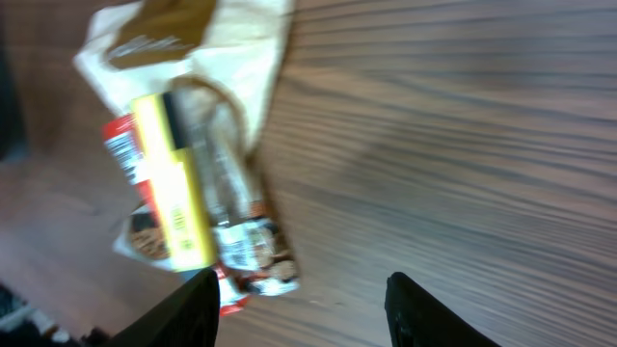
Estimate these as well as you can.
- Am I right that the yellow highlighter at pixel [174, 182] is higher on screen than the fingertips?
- Yes.
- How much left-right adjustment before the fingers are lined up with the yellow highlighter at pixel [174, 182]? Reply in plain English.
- Probably 0.078 m left.
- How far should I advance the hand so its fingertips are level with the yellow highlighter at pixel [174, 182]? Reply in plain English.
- I'd say 0.093 m.
